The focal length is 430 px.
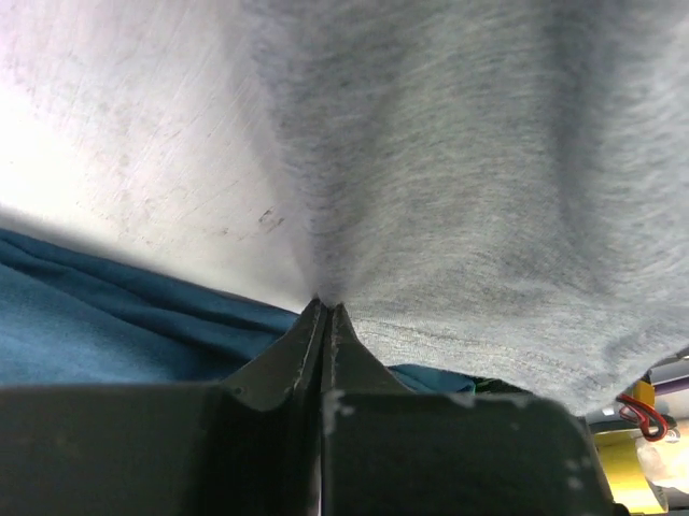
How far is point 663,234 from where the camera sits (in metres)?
0.096

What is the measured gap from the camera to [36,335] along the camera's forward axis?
10.3cm

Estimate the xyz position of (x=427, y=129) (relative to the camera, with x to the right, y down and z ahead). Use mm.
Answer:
(17, -26, 84)

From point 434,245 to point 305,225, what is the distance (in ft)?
0.115

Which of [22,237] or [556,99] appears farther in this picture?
[22,237]

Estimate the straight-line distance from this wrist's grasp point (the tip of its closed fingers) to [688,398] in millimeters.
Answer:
350

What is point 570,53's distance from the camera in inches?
2.65

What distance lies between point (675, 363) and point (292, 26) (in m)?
0.306

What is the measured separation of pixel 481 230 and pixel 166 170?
7.6 cm

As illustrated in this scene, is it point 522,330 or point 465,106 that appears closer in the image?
point 465,106

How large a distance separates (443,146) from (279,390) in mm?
58

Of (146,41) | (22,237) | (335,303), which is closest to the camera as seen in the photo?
(146,41)

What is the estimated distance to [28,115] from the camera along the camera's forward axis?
0.073 metres

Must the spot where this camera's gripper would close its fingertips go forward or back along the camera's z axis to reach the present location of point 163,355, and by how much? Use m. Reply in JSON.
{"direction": "back", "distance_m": 0.026}

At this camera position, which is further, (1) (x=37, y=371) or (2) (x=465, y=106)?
(1) (x=37, y=371)

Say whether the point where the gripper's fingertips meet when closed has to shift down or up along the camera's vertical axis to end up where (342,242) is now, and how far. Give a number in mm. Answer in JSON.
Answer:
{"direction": "up", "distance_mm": 22}

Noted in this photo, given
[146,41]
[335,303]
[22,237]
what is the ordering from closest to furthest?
[146,41] < [22,237] < [335,303]

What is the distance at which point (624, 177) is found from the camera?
8.3 centimetres

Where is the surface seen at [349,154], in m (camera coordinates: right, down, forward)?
(0.001, -0.022, 0.086)

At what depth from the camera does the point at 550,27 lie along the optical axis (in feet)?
0.214

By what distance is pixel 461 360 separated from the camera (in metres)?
0.169

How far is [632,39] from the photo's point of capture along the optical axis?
0.202 ft

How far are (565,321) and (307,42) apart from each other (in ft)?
0.415

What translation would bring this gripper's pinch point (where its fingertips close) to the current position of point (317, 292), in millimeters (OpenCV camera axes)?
(-3, -7, -11)

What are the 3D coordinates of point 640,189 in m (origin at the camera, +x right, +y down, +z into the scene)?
(0.061, -0.015, 0.085)

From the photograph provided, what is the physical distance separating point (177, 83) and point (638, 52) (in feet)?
0.238

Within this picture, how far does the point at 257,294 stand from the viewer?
0.137m
